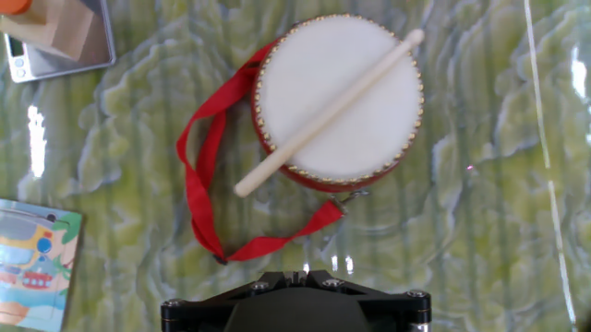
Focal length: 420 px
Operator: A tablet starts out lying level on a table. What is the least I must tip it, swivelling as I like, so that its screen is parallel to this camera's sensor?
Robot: ~1 degree
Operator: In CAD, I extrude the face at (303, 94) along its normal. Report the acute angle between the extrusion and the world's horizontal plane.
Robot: ~87 degrees
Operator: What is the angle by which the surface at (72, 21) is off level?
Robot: ~87 degrees
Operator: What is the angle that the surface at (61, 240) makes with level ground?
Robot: ~4 degrees
